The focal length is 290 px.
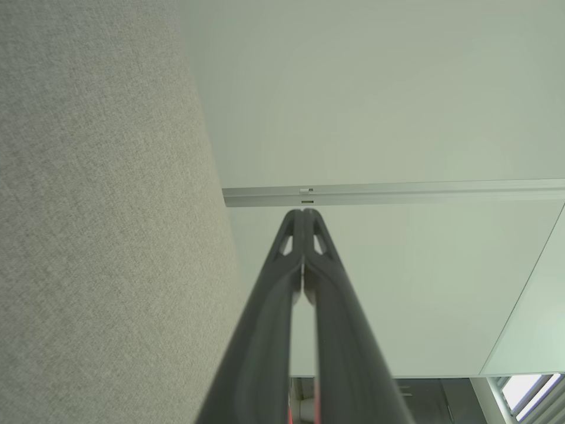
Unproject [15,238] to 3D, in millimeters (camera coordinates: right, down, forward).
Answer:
(-132, 13, 142)

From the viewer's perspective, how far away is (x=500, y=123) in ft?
2.046

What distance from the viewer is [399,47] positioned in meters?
0.574

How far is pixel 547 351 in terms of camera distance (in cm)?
103.6

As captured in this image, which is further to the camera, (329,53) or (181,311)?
(329,53)

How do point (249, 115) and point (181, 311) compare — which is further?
point (249, 115)

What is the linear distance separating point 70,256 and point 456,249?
0.946m

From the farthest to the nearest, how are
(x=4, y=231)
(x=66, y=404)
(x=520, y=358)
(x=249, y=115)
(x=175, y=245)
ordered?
1. (x=520, y=358)
2. (x=249, y=115)
3. (x=175, y=245)
4. (x=66, y=404)
5. (x=4, y=231)

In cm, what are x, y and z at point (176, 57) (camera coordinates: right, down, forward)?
(-11.5, -16.9, 30.7)

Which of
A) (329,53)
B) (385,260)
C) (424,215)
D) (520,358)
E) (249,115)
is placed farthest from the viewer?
(520,358)

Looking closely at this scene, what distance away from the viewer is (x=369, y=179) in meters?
0.757

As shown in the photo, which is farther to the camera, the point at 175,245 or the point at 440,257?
the point at 440,257

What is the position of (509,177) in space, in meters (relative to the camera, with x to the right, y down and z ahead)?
(0.585, -0.088, 0.694)

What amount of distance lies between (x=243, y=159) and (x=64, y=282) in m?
0.625

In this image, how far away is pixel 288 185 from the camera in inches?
31.47

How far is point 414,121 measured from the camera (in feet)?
2.142

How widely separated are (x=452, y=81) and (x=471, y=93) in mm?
54

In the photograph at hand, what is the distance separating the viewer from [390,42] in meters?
0.571

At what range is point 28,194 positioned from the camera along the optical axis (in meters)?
0.147

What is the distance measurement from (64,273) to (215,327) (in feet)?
0.816

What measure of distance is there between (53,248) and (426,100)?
70.6 cm

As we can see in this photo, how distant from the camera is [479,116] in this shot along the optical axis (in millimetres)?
624

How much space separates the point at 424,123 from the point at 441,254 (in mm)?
427
